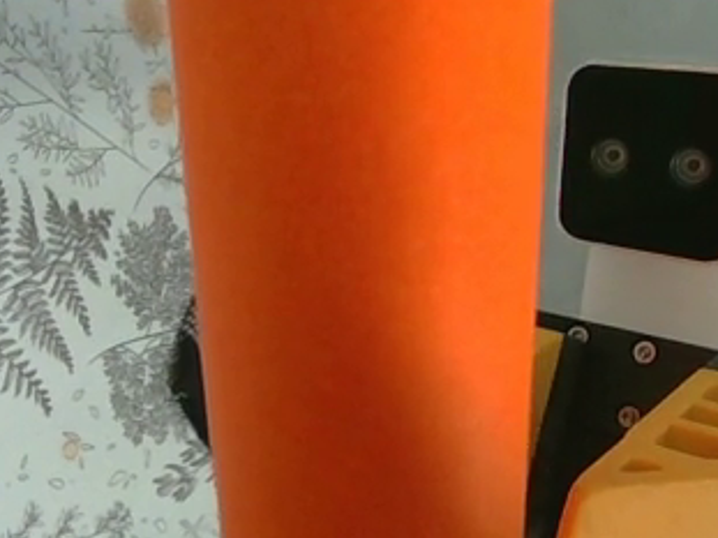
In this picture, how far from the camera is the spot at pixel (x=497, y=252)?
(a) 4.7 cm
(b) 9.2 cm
(a)
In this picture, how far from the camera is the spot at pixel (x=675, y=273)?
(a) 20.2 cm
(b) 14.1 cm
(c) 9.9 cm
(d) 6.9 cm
(a)
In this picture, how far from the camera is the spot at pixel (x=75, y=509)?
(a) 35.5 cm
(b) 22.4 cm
(a)
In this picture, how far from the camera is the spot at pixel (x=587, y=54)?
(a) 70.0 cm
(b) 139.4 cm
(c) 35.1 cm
(a)
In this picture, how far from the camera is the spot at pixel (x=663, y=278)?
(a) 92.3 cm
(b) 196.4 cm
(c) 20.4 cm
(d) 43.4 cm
(c)
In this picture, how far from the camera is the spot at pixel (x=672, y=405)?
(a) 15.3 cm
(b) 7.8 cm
(a)
